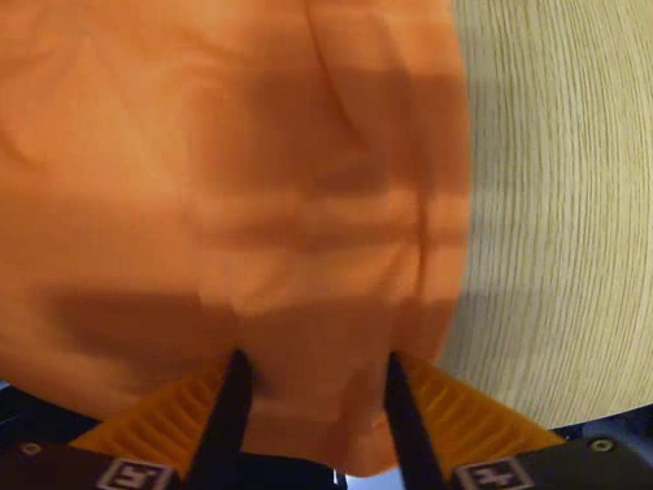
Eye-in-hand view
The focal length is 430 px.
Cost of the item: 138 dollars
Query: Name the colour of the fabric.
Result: The fabric is orange.
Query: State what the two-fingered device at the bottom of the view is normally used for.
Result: It is a gripper, normally used for grasping and holding objects.
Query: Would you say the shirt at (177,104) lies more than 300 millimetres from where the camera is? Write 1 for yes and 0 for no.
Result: 0
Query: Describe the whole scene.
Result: A creased piece of orange fabric lies over a light wood-grain surface with a curved edge. Two gripper fingers with ribbed yellow-orange parts reach in from the bottom of the view, and shadows fall across the cloth.
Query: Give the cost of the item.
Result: 138 dollars
